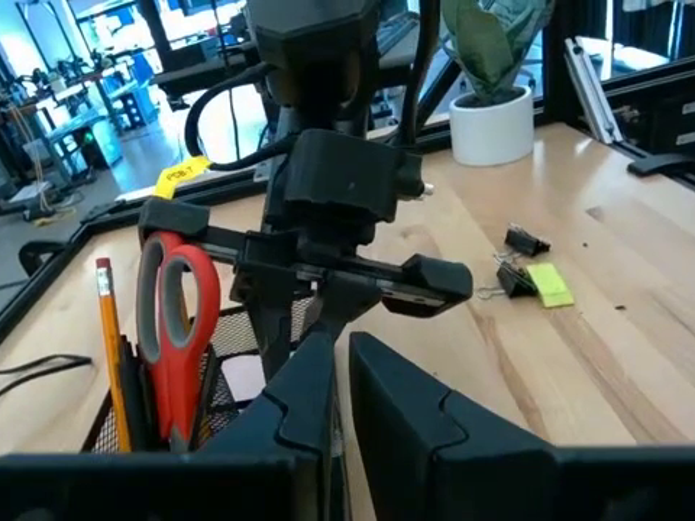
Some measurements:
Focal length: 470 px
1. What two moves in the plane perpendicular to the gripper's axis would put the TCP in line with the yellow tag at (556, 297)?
The gripper should go 7.3 inches to the right and 3.3 inches down.
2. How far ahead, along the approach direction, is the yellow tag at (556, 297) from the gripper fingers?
Around 8.6 inches to go.
